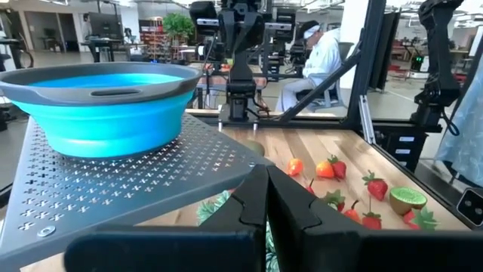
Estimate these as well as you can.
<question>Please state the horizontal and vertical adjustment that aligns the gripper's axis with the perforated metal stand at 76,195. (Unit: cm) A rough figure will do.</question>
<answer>15 cm to the left, 6 cm down</answer>
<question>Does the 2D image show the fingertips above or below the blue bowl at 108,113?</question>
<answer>below</answer>
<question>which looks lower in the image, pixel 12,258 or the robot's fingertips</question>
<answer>pixel 12,258</answer>
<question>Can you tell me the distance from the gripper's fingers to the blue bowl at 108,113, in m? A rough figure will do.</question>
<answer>0.17 m</answer>
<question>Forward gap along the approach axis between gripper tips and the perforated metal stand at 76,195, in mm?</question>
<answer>80 mm</answer>
